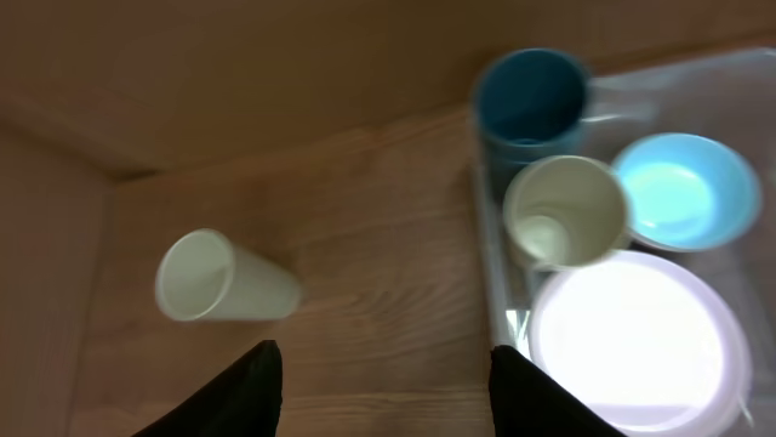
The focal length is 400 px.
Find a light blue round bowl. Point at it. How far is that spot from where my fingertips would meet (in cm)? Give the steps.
Where the fingertips would meet: at (385, 359), depth ~ 9.5 cm
Light blue round bowl: at (691, 186), depth ~ 41.1 cm
Ahead = object depth - fingertip depth = 41.1 - 9.5 = 31.6 cm
Right of the fingertips ~ 31.9 cm
Down from the fingertips ~ -6.9 cm
Straight-line distance = sqrt(ahead**2 + right**2 + down**2) = sqrt(31.6**2 + 31.9**2 + (-6.9)**2) = 45.4 cm
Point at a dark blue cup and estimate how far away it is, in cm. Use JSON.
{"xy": [531, 95], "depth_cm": 35.2}
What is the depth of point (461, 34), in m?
0.439
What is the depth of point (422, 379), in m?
0.466
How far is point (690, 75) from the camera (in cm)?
35.7
